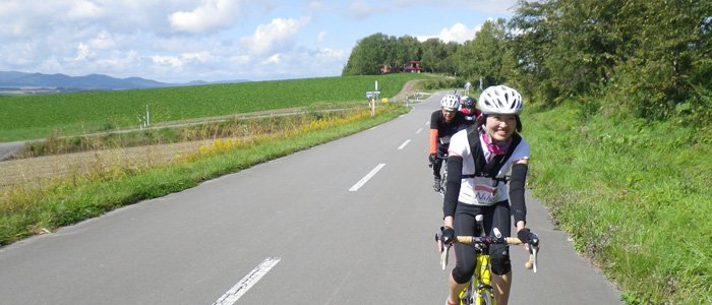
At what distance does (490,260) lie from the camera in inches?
111

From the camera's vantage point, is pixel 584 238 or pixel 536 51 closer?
pixel 584 238

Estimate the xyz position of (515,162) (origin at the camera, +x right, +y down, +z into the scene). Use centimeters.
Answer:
(100, 6, 293)

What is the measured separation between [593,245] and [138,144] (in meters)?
23.4

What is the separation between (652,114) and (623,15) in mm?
3811

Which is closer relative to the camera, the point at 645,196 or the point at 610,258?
the point at 610,258

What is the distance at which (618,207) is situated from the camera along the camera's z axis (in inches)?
229

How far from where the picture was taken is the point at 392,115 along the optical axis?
32344 millimetres

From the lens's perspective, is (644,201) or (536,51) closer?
(644,201)

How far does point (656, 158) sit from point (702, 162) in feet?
4.11

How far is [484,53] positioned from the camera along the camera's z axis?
5897 cm

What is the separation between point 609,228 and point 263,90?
7170 cm

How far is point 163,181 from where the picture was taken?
857 centimetres

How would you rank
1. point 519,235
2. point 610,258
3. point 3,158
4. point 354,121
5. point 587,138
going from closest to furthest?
point 519,235
point 610,258
point 587,138
point 3,158
point 354,121

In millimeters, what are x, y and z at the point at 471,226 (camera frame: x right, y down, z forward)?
(750, 479, 3014)

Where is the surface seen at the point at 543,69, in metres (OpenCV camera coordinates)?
(8.99, -3.97, 22.22)

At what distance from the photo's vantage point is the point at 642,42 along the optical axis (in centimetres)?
1205

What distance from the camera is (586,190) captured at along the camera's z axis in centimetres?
688

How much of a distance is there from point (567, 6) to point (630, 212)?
1651 cm

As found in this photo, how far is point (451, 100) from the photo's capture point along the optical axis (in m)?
6.08

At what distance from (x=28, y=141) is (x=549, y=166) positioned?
25112 millimetres

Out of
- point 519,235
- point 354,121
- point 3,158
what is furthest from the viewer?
point 354,121

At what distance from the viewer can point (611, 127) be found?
12.8 m
